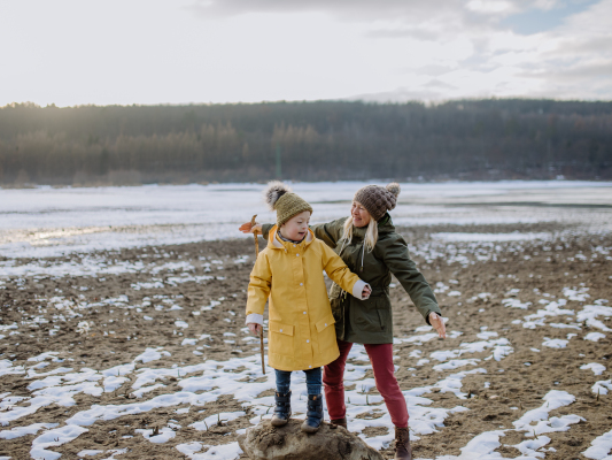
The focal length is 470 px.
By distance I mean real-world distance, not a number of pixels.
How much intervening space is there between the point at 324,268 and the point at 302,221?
1.37 ft

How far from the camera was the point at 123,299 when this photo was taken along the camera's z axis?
788 cm

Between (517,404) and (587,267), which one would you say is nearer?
(517,404)

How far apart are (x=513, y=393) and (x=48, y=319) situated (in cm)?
613

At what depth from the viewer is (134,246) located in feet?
44.3

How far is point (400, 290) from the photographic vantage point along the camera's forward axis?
29.8 feet

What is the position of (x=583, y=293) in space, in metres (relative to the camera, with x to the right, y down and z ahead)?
(4.75, 1.09, 8.03)

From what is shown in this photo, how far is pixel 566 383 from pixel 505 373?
0.57 meters

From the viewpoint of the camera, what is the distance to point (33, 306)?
7266mm

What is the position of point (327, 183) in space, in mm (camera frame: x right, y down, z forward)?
(3514, -7494, 75181)

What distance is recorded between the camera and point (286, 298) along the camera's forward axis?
2.97m

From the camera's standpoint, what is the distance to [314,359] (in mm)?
2921

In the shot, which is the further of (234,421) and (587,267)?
(587,267)

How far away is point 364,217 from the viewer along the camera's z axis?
3217 millimetres

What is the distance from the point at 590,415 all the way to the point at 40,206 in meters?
30.6

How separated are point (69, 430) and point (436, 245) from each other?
12012 mm

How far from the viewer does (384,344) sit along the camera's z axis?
3160 millimetres

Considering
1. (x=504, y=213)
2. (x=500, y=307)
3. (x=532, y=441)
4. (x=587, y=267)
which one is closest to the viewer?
(x=532, y=441)

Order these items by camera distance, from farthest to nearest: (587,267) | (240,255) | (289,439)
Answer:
1. (240,255)
2. (587,267)
3. (289,439)

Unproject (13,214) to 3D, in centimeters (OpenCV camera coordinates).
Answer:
(-1442, -76, 2273)

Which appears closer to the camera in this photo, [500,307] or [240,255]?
[500,307]

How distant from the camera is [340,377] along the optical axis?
3.30 meters

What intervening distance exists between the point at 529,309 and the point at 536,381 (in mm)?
2945
